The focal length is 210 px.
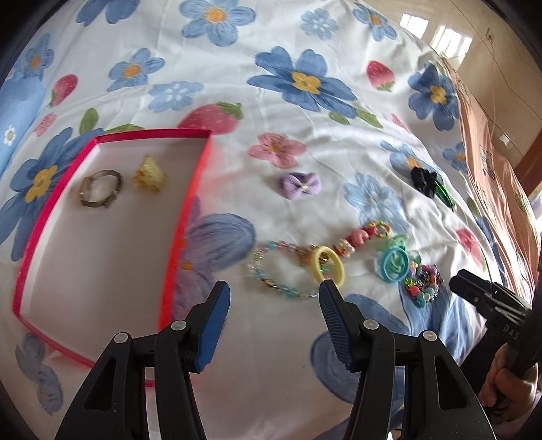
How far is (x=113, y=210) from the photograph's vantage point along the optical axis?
0.610 ft

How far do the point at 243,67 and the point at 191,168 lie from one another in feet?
1.165

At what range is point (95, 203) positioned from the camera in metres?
0.178

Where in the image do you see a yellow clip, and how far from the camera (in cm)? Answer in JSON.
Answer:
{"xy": [149, 174], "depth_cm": 19.2}

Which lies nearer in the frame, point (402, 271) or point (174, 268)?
point (174, 268)

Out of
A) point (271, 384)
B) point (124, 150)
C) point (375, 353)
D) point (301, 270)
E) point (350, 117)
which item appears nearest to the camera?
point (375, 353)

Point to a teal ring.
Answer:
(393, 262)

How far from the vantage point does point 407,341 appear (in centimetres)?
6.5

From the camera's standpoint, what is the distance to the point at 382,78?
18.11 inches

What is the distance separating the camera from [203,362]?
0.213ft

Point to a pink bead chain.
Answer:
[359,237]

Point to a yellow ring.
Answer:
[330, 266]

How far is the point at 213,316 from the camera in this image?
85 millimetres

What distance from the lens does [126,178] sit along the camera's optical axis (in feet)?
0.695

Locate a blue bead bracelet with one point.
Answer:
[271, 281]

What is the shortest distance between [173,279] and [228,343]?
68 millimetres

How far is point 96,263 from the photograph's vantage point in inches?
5.92

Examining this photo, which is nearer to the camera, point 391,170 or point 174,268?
point 174,268

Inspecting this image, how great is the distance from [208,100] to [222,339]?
391 millimetres

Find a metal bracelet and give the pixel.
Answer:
(100, 189)

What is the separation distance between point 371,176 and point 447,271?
18.6 cm

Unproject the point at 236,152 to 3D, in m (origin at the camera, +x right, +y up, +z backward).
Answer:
(-0.052, 0.108, -0.268)

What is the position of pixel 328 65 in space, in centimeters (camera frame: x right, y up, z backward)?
(15.3, 46.9, -43.4)
